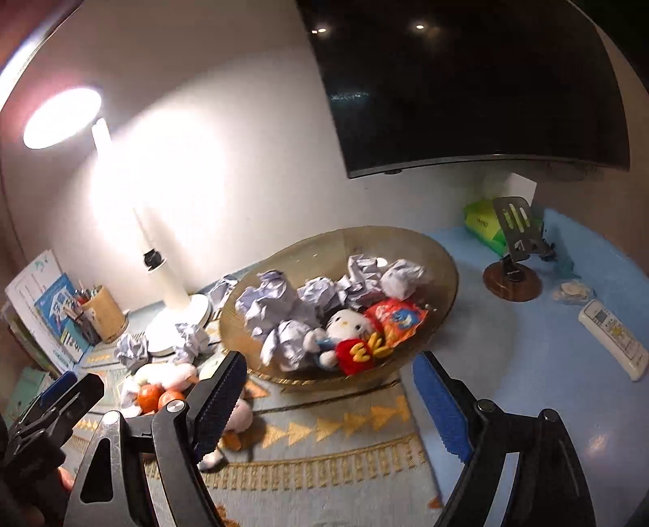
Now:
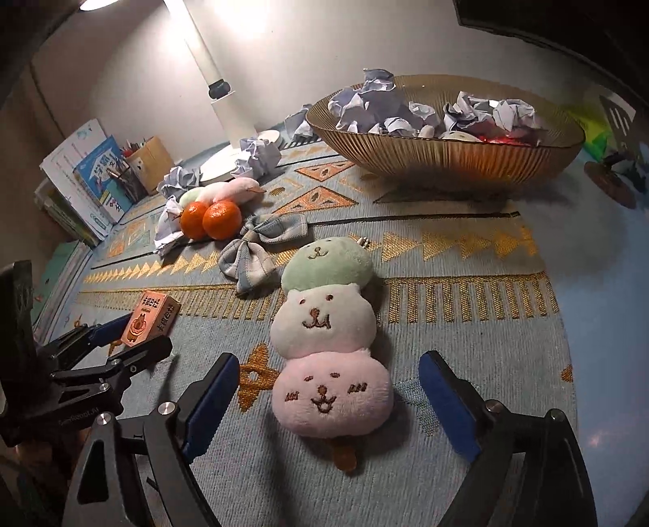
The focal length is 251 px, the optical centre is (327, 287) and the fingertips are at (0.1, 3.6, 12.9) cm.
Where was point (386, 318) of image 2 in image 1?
[293, 486]
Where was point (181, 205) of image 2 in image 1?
[137, 383]
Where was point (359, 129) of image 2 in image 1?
[261, 333]
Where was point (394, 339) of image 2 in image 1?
[299, 500]
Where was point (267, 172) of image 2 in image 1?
[201, 352]
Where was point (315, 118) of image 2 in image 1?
[227, 317]
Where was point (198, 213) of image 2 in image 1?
[152, 399]
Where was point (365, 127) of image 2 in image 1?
[265, 331]
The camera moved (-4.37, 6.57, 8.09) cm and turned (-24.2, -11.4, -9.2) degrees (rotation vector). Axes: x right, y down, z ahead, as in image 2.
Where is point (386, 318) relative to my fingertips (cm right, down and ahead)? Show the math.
In image 1: (293, 486)
Lens distortion: too large to triangulate
Depth ≈ 13.8 cm
Right of the camera = (x - centre x) × depth / focal length = (386 - 327) × 13.8 / 251 = 3.2 cm
Down from the camera = (y - centre y) × depth / focal length = (318 - 287) × 13.8 / 251 = 1.7 cm
From the fingertips = (right, down, depth) - fingertips = (3.2, 1.7, 13.8) - (0.1, 3.6, 12.9) = (3.1, -1.9, 0.9) cm
Between the fingers? maybe
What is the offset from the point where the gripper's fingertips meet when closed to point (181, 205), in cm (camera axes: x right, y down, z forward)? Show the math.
In image 1: (137, 383)
Lens distortion: too large to triangulate
Depth ≈ 25.2 cm
Right of the camera ≈ -17.5 cm
Down from the camera ≈ -9.9 cm
From the fingertips = (right, down, depth) - fingertips = (-17.5, -9.9, 25.2) - (0.1, 3.6, 12.9) = (-17.6, -13.5, 12.3) cm
Between the fingers? no
